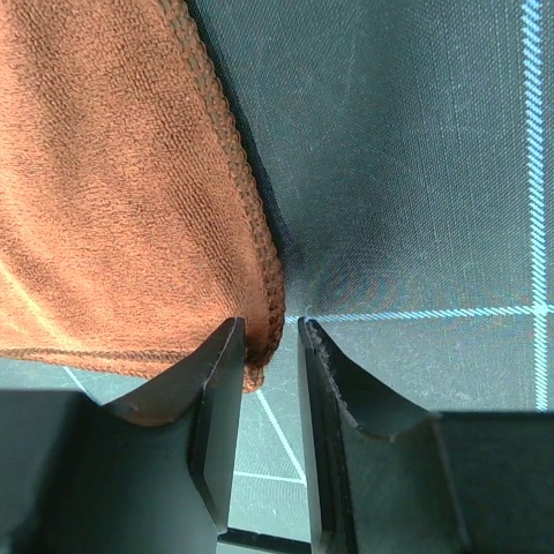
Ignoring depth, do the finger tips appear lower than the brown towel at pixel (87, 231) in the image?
Yes.
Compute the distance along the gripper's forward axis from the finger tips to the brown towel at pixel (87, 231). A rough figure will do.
The brown towel at pixel (87, 231): 1 inch.
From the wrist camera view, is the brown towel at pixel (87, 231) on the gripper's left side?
Yes.
